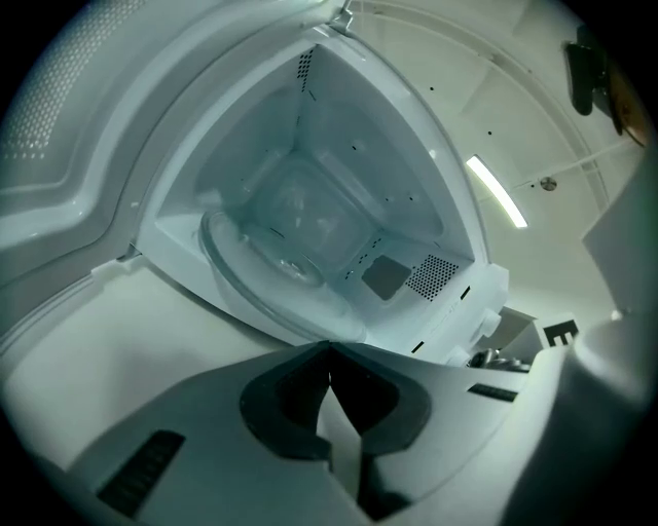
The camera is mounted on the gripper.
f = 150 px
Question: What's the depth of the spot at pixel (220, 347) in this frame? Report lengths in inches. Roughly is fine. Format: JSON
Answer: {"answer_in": 4}

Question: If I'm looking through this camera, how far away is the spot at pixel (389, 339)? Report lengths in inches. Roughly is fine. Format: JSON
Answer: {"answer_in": 8}

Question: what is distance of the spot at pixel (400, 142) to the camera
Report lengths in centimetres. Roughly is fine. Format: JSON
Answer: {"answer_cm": 11}

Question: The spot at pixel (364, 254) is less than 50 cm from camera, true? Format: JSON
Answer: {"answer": true}

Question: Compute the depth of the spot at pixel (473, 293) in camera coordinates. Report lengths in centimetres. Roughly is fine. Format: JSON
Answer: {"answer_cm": 17}

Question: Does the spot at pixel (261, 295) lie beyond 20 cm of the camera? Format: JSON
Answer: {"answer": false}

